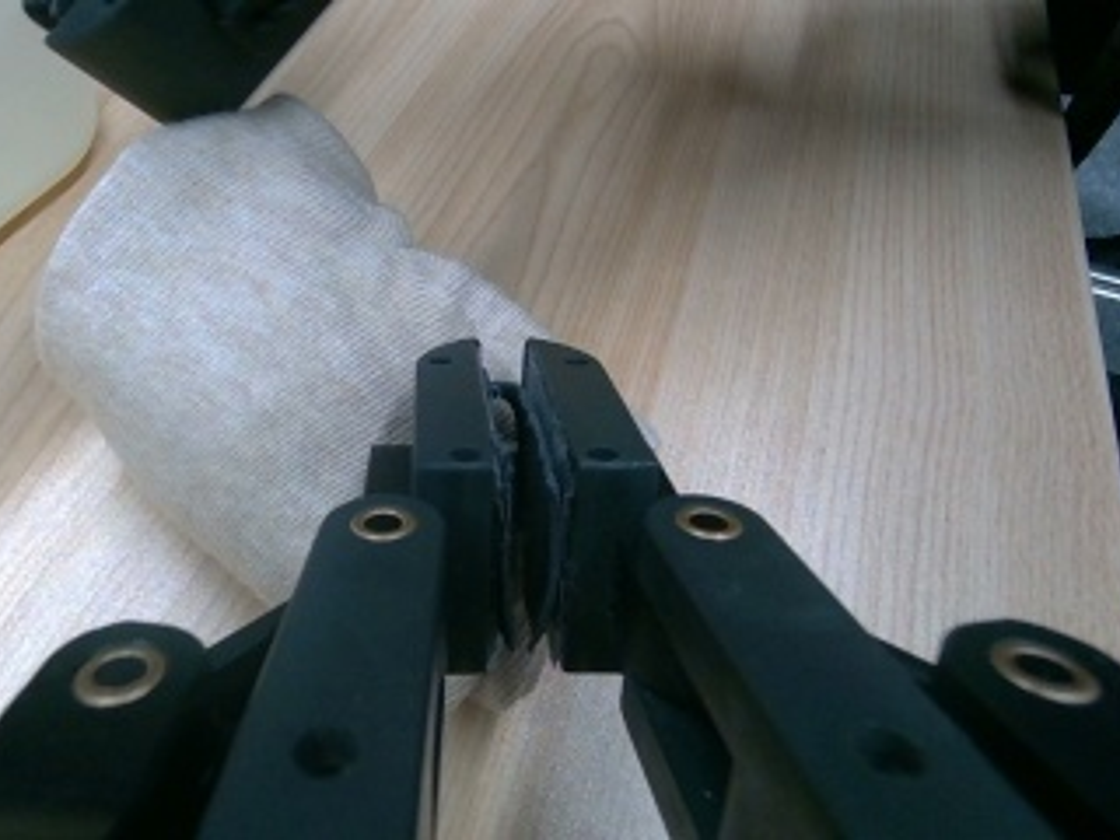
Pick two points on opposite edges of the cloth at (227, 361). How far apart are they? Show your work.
Actual size ≈ 5.0 cm
Opposite edges: (126, 467), (378, 205)
Size in pixels = sqrt((378 - 126)^2 + (467 - 205)^2) = 364 px
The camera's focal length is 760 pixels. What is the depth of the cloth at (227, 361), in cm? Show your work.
Distance = focal length * actual size / size in pixels = 760 * 5.0 / 364 = 10.4 cm
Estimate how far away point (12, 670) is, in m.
0.110
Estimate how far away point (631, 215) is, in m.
0.169
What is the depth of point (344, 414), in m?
0.095
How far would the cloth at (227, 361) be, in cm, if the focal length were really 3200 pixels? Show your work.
Distance = focal length * actual size / size in pixels = 3200 * 5.0 / 364 = 44.0 cm
